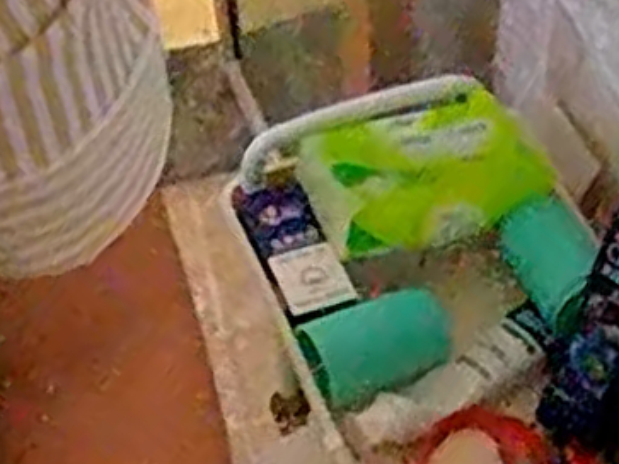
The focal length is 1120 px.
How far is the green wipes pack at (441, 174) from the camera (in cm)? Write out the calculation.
Edge pixels: (313, 209), (541, 150)
Real size ~ 16.6 cm
Size in pixels = sqrt((541 - 313)**2 + (209 - 150)**2) = 236 px
Distance from the camera = focal length * real size / size in pixels = 1120 * 16.6 / 236 = 78.8 cm
